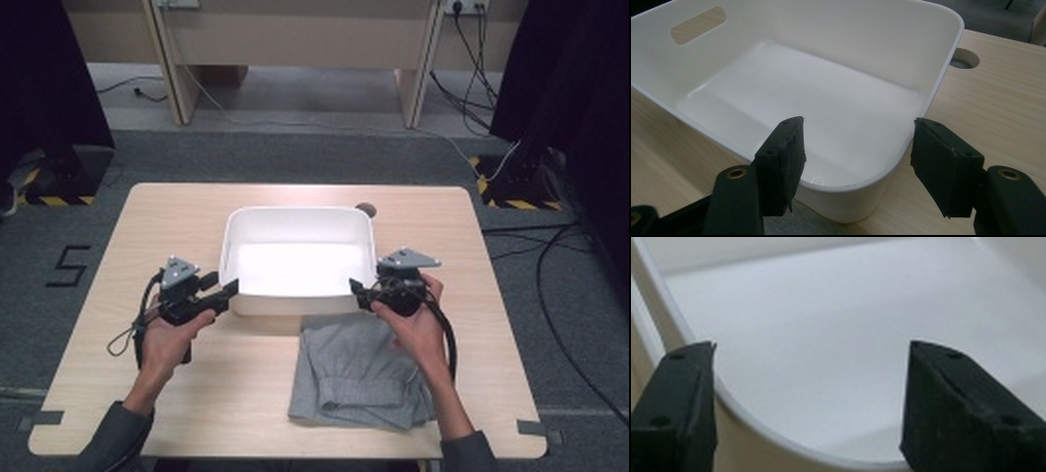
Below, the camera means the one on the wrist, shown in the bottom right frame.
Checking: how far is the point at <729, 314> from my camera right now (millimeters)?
Somewhere near 260 millimeters.
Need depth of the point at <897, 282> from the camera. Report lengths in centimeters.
32.0 centimeters from the camera.
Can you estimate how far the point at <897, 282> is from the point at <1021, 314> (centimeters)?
8.1 centimeters or so.
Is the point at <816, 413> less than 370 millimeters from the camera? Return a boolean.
true
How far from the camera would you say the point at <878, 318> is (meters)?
About 0.291 meters.
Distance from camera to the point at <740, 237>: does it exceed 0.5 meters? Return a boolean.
false
